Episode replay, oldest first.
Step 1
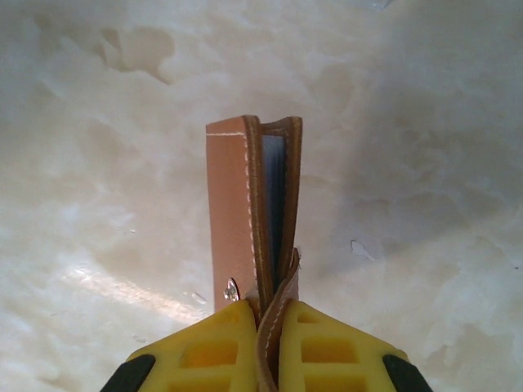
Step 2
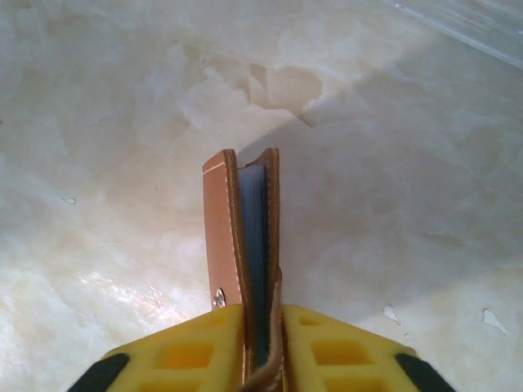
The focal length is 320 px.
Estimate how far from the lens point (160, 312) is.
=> Roughly 6.7 inches.
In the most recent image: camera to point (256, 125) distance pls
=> Depth: 6.6 inches.
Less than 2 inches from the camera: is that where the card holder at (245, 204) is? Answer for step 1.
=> no
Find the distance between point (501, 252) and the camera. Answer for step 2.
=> Close to 6.5 inches.
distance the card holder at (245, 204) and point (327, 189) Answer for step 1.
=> ~3.8 inches
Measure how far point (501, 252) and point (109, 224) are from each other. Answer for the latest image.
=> About 8.1 inches apart.
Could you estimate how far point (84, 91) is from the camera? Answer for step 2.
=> Point (84, 91) sits about 6.7 inches away.
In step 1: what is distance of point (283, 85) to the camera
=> Approximately 6.7 inches.
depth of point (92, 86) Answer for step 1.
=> I'd estimate 6.8 inches.
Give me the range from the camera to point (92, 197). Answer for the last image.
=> Somewhere near 6.7 inches.
